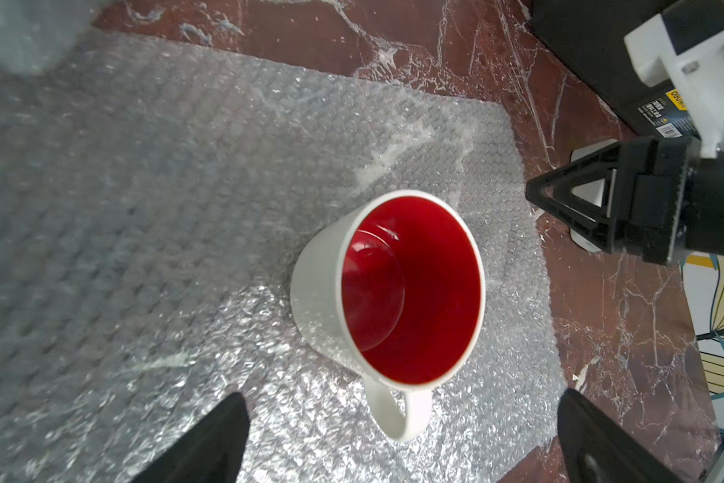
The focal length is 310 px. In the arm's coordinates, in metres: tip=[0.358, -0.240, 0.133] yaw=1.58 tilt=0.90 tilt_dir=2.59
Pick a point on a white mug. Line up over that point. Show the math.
White mug: at (389, 272)
Spot straight below the gripper: (295, 358)
Offset right in the image ≈ 0.058 m
Offset up in the image ≈ 0.051 m
Image right, in the arm's axes = (cos(yaw), sin(yaw)) = (cos(1.58), sin(1.58)) = (-0.009, 1.000)
Image up, in the arm's axes = (-sin(yaw), cos(yaw)) = (-1.000, -0.009)
Move = offset right · image right + offset up · image up = 0.058 · (-0.009, 1.000) + 0.051 · (-1.000, -0.009) = (-0.052, 0.058) m
Target = tip + move = (0.358, -0.240) + (-0.052, 0.058) = (0.306, -0.182) m
Length of the move = √((-0.052)² + 0.058²) = 0.078 m
Already lined up (within 0.02 m)? 0.078 ≥ 0.02, so no
